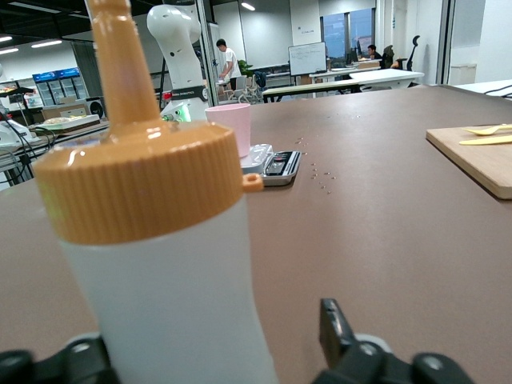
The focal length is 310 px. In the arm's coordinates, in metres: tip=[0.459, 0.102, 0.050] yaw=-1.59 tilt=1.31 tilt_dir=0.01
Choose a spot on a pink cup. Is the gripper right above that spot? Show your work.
Pink cup: at (234, 116)
Where the gripper would land: (254, 382)
Error right in the image: about -0.015 m
Error up in the image: about 0.382 m
Image right, in the arm's axes = (cos(yaw), sin(yaw)) = (cos(-1.59), sin(-1.59)) = (-0.019, -1.000)
Image up, in the arm's axes = (-sin(yaw), cos(yaw)) = (1.000, -0.019)
Move = error right * image right + error up * image up = -0.015 * (-0.019, -1.000) + 0.382 * (1.000, -0.019) = (0.382, 0.008) m
Target = tip + move = (0.459, 0.102) + (0.382, 0.008) = (0.841, 0.110) m
Length of the move = sqrt(0.382^2 + 0.008^2) = 0.382 m
Lined up (within 0.02 m)? 0.382 >= 0.02, so no
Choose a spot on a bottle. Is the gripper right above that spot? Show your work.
Bottle: at (146, 208)
Where the gripper would land: (254, 382)
Error right in the image: about -0.003 m
Error up in the image: about -0.065 m (as if seen from straight overhead; perspective puts the point's pixel above the landing spot)
Image right, in the arm's axes = (cos(yaw), sin(yaw)) = (cos(-1.59), sin(-1.59)) = (-0.019, -1.000)
Image up, in the arm's axes = (-sin(yaw), cos(yaw)) = (1.000, -0.019)
Move = error right * image right + error up * image up = -0.003 * (-0.019, -1.000) + (-0.065) * (1.000, -0.019) = (-0.065, 0.004) m
Target = tip + move = (0.459, 0.102) + (-0.065, 0.004) = (0.394, 0.106) m
Length of the move = sqrt((-0.065)^2 + 0.004^2) = 0.065 m
Lined up (within 0.02 m)? 0.065 >= 0.02, so no
